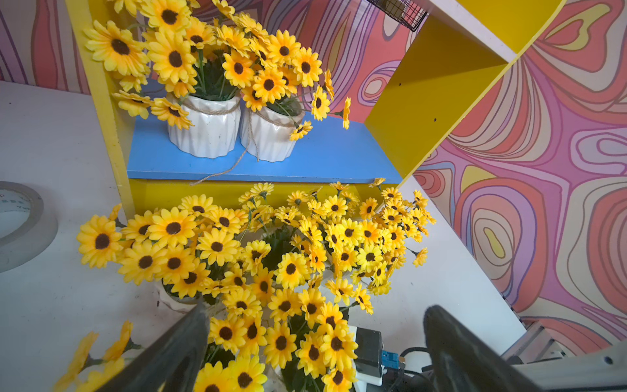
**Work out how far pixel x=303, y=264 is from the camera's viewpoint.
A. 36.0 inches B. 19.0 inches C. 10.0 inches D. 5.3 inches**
C. 10.0 inches

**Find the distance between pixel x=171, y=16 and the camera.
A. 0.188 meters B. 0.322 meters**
A. 0.188 meters

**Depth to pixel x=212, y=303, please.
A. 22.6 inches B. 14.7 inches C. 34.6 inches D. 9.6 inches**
D. 9.6 inches

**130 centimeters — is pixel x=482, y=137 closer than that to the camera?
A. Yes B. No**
A. Yes

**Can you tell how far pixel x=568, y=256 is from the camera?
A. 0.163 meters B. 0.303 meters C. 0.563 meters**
C. 0.563 meters

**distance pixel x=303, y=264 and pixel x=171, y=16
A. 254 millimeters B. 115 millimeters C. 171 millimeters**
A. 254 millimeters

